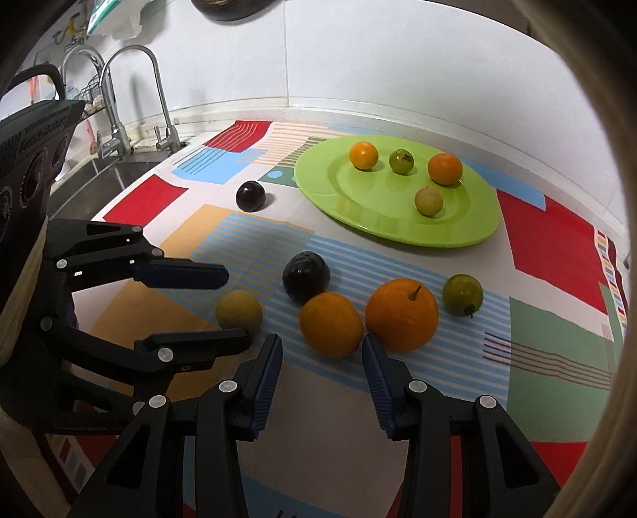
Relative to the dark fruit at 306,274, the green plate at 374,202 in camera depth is farther.
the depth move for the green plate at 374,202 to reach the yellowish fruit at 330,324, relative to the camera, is closer
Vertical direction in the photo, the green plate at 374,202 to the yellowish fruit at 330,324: down.
